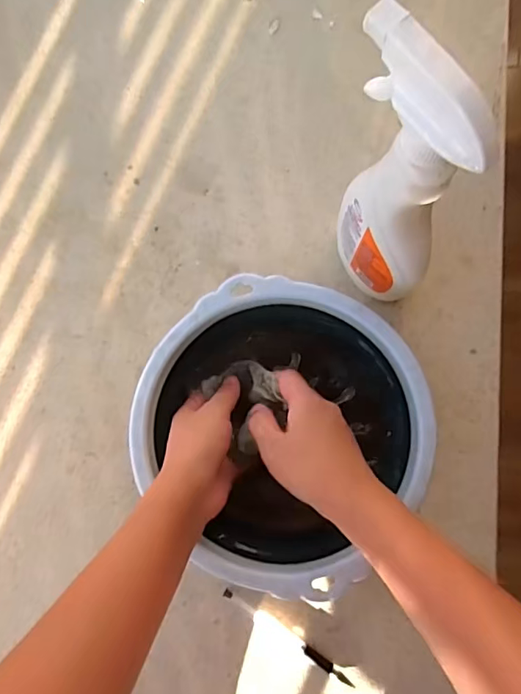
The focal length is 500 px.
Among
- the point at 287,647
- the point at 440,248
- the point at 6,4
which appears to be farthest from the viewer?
the point at 6,4

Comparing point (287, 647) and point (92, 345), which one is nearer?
point (287, 647)

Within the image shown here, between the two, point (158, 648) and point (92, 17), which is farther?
point (92, 17)

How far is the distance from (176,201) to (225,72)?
0.15 m

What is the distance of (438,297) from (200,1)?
40.2cm

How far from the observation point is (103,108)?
1.735 feet

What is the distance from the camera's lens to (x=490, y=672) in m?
0.26

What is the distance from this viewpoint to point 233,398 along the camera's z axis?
409 millimetres

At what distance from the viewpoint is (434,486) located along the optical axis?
1.527ft

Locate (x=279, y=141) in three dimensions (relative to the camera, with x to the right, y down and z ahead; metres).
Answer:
(0.019, -0.210, 0.514)

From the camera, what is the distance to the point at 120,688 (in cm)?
27.0

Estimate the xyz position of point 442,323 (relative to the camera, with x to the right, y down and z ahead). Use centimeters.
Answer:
(17.6, -2.2, 48.8)

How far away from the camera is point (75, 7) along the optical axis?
55.1 centimetres

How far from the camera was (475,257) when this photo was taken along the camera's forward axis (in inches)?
19.36

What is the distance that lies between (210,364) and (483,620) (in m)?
0.27

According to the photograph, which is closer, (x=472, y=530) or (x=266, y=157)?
(x=472, y=530)

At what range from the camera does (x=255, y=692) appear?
1.469 feet

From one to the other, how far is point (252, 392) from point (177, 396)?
6.6 centimetres

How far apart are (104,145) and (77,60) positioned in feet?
0.34

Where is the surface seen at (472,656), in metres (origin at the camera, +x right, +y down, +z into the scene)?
(0.111, 0.162, 0.265)

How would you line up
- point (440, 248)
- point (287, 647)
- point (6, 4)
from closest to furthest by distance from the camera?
point (287, 647), point (440, 248), point (6, 4)

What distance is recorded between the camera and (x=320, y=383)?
436 mm

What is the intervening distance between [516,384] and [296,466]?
83.7 centimetres
